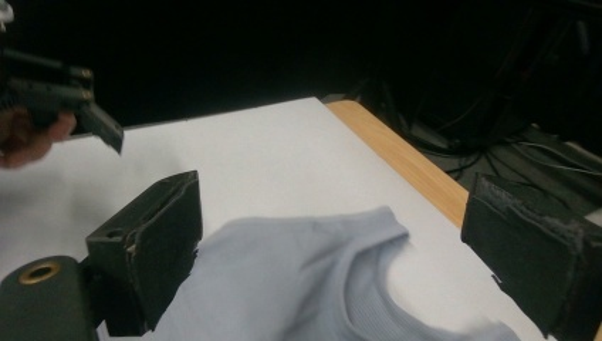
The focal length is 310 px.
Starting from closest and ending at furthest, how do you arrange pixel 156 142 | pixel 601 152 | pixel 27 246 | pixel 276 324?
pixel 276 324
pixel 27 246
pixel 156 142
pixel 601 152

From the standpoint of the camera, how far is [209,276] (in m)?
0.278

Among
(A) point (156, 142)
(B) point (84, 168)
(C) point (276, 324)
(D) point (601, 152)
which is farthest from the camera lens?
(D) point (601, 152)

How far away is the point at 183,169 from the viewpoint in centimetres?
42.2

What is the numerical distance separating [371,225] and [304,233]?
8.3 centimetres

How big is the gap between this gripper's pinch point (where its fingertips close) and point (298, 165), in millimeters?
341

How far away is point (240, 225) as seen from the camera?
31.8 cm

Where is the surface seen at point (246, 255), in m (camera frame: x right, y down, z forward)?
(-0.051, 0.081, 0.293)

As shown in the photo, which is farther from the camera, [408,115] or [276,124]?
[408,115]

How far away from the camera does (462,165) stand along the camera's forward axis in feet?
5.135

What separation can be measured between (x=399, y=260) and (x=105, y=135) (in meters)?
0.311

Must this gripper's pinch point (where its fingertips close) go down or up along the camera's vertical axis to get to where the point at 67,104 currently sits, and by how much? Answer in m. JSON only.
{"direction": "up", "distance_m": 0.056}

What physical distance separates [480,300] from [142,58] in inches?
35.80

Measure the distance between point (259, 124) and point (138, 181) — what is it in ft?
0.688

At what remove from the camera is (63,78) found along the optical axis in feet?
0.767

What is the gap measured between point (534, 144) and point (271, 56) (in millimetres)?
1649

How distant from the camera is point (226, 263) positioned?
28.7 centimetres

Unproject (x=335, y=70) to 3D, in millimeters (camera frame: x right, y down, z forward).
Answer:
(155, -439, 1358)

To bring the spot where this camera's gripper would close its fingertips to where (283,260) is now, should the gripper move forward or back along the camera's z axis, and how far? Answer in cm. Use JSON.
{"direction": "forward", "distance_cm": 17.5}

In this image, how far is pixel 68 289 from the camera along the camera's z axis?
5.3cm

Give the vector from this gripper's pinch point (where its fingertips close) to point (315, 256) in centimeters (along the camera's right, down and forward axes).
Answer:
(0.6, 7.5, 18.0)

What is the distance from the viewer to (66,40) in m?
0.711

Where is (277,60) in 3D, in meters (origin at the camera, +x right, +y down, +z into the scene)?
(-0.083, -0.396, 1.113)

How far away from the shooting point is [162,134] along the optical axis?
1.567ft

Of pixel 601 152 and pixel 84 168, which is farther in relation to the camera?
pixel 601 152

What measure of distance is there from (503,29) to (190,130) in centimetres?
128.0

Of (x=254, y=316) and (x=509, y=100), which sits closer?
(x=254, y=316)
